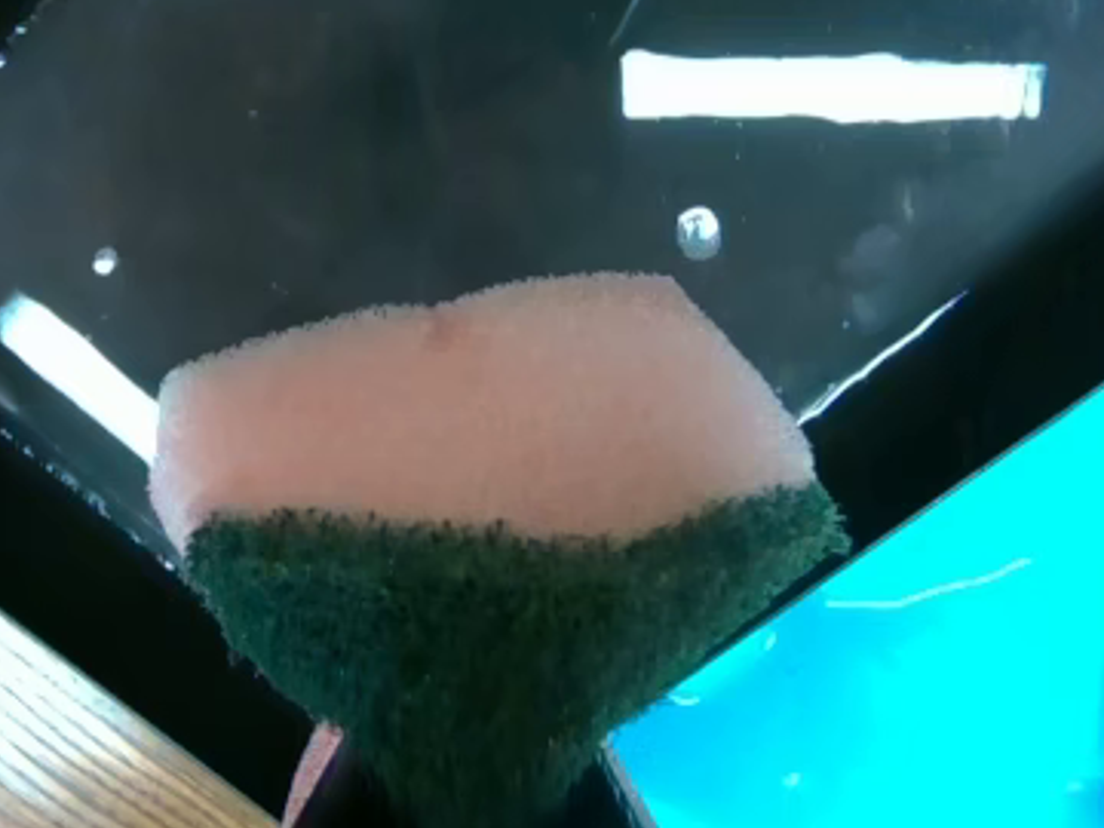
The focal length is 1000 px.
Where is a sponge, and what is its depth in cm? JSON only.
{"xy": [492, 504], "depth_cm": 6.8}
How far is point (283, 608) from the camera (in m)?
0.067
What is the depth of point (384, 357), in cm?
7.9
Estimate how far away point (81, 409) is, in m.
0.224
